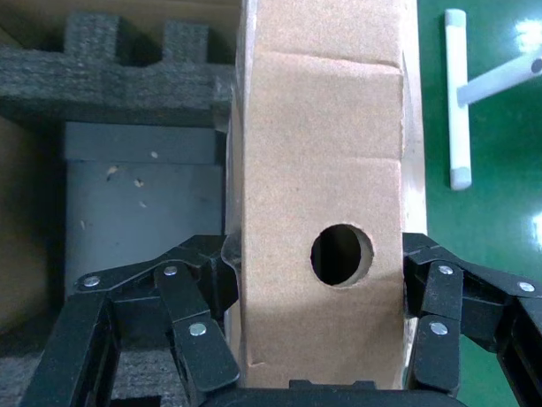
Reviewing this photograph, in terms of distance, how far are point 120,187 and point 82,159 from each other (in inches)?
1.86

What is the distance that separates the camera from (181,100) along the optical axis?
0.355m

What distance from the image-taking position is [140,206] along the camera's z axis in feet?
1.448

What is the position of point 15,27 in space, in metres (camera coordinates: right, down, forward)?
(-0.243, -0.168, 0.379)

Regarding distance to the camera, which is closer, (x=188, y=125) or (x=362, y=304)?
(x=362, y=304)

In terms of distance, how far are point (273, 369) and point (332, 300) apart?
0.027 metres

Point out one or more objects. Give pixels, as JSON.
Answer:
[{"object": "box", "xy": [320, 149]}, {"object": "white bar", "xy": [463, 95]}]

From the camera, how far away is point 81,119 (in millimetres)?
396

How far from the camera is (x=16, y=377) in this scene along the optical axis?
0.328m

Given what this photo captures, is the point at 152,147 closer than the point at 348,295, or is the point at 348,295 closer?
the point at 348,295

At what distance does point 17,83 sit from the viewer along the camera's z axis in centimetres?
33.5

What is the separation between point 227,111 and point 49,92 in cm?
15.2

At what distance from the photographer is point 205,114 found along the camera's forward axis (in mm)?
375

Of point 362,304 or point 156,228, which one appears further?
point 156,228

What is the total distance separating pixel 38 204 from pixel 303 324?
0.397 meters

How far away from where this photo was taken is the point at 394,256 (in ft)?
0.394

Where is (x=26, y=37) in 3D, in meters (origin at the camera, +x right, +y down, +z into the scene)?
(-0.241, -0.165, 0.393)

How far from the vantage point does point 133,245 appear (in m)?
0.442
